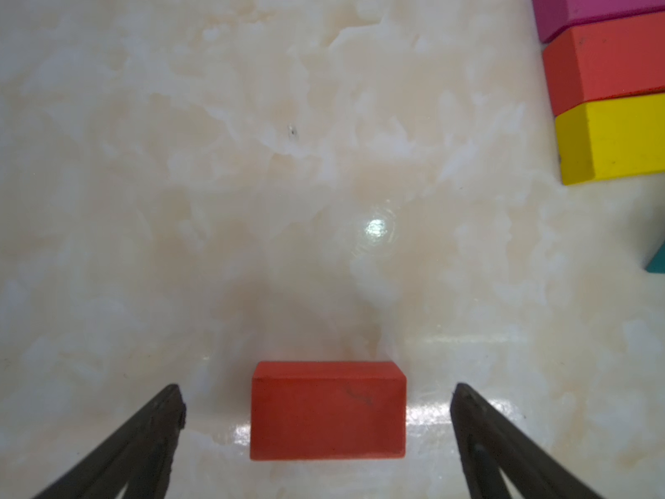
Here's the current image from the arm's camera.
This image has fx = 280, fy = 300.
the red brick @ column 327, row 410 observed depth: 108 millimeters
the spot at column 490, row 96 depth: 128 millimeters
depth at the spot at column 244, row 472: 118 millimeters
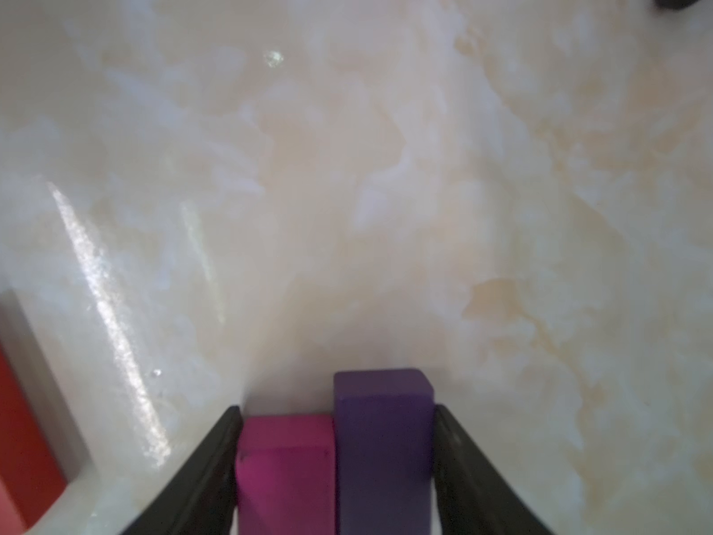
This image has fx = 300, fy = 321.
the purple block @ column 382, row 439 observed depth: 90 millimeters
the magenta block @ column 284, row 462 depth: 84 millimeters
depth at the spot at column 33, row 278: 82 millimeters
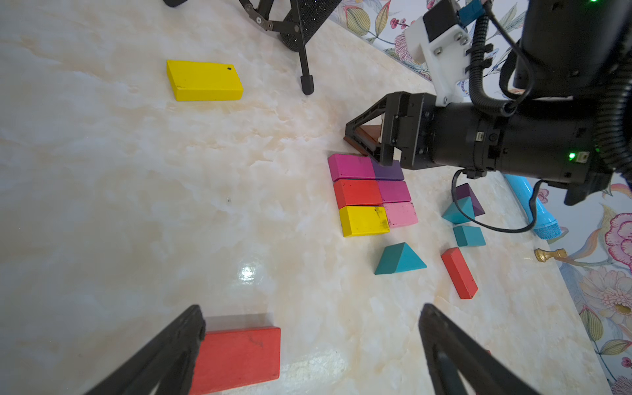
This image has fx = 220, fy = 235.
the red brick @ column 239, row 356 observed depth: 149 millimeters
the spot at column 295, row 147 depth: 251 millimeters
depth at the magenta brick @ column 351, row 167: 266 millimeters
